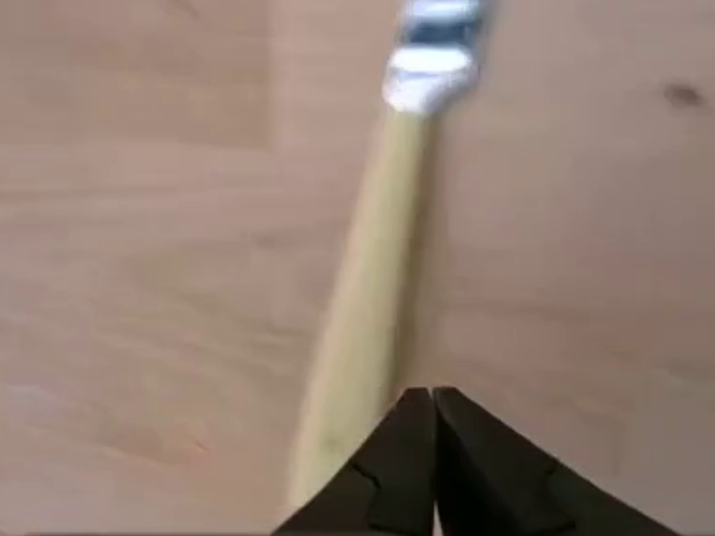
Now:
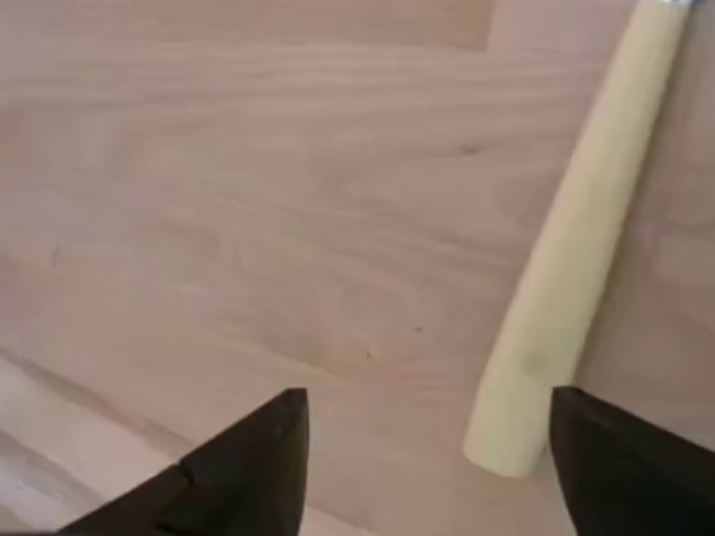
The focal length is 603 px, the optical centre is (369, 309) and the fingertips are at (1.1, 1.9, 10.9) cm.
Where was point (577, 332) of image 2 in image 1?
[371, 408]
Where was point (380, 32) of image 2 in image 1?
[177, 132]
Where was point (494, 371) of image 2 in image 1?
[301, 451]
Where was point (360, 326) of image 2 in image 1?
[183, 416]
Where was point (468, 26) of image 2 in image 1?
[253, 128]
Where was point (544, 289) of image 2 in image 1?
[339, 370]
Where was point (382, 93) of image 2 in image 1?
[184, 190]
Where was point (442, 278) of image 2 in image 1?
[253, 364]
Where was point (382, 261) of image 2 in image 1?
[197, 351]
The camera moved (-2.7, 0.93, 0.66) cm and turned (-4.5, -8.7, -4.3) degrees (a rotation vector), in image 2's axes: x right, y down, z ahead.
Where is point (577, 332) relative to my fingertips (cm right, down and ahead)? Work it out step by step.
Match in image 1: (371, 408)
Lens distortion: small
Without the rotation = (371, 408) rotated by (4.5, 8.7, 4.3) degrees = (457, 364)
Parallax in x = 457 - 577 = -120 px
Pixels from centre = 457 - 369 = 88 px
Depth = (focal length * move right - pixels from centre * move ahead) / parallax = (603 * (-2.7) - 88 * 0.66) / (-120) = (-1628.1 - 58.08) / (-120) = -1686.18 / (-120) = 14.1 cm
Right of the camera = (x - centre x) * depth / focal length = (577 - 369) * 14.1 / 603 = 4.9 cm
Down from the camera = (y - centre y) * depth / focal length = (332 - 309) * 14.1 / 603 = 0.5 cm
Offset = (right, down, depth) - fingertips = (4.9, 0.5, 14.1) - (1.1, 1.9, 10.9) = (3.8, -1.4, 3.2) cm
Between the fingers? no
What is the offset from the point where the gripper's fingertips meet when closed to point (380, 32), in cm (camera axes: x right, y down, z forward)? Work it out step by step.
Match in image 1: (177, 132)
Lens distortion: small
Without the rotation = (177, 132) rotated by (4.5, 8.7, 4.3) degrees = (285, 76)
Parallax in x = 285 - 380 = -95 px
Pixels from centre = 285 - 369 = -84 px
Depth = (focal length * move right - pixels from centre * move ahead) / parallax = (603 * (-2.7) - (-84) * 0.66) / (-95) = (-1628.1 - (-55.44)) / (-95) = -1572.66 / (-95) = 16.6 cm
Right of the camera = (x - centre x) * depth / focal length = (380 - 369) * 16.6 / 603 = 0.3 cm
Down from the camera = (y - centre y) * depth / focal length = (32 - 309) * 16.6 / 603 = -7.6 cm
Offset = (right, down, depth) - fingertips = (0.3, -7.6, 16.6) - (1.1, 1.9, 10.9) = (-0.8, -9.5, 5.7) cm
Between the fingers? no
